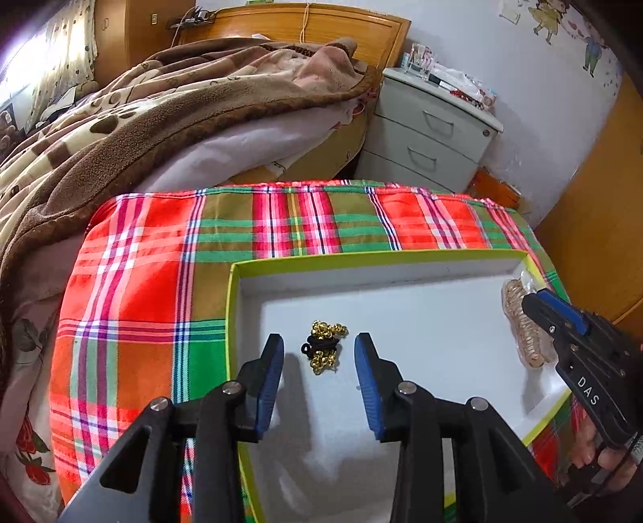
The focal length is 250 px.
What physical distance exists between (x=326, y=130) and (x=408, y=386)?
564 mm

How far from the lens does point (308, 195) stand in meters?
0.212

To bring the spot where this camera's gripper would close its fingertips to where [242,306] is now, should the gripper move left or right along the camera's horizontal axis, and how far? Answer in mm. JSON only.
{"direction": "left", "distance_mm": 45}

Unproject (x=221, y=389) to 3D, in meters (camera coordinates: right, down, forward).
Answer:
(-0.034, 0.039, 0.075)

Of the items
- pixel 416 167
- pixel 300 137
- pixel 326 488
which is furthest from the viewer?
pixel 416 167

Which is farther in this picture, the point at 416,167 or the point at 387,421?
the point at 416,167

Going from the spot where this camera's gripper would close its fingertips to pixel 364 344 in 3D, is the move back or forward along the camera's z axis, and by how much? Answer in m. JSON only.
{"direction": "back", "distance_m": 0.023}

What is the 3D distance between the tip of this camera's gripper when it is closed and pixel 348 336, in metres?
0.026

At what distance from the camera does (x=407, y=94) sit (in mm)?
553

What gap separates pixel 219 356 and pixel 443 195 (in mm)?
279

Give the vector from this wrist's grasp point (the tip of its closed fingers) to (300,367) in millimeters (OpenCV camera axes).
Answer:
(-10, 16, 3)

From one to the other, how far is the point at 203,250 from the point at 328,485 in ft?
0.556

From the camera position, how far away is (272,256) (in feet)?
0.567

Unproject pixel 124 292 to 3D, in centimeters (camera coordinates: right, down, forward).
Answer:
(-13.2, 1.1, 13.1)

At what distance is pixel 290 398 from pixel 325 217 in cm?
13.9

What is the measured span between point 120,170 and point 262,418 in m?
0.346

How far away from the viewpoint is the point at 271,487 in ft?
0.300

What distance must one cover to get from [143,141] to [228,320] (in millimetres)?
322

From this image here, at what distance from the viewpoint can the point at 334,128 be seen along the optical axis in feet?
1.844

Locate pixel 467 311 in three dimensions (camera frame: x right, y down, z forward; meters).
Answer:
(0.121, 0.028, 0.173)

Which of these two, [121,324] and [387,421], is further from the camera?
[121,324]

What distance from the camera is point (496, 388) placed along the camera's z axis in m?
0.139

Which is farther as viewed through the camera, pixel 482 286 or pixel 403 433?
pixel 482 286

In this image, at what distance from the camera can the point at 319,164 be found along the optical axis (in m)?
0.588

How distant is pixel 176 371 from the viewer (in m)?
0.119

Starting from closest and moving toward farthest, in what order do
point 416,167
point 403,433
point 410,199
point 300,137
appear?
point 403,433 → point 410,199 → point 300,137 → point 416,167

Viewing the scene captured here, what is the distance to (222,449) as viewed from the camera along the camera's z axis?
0.166 ft
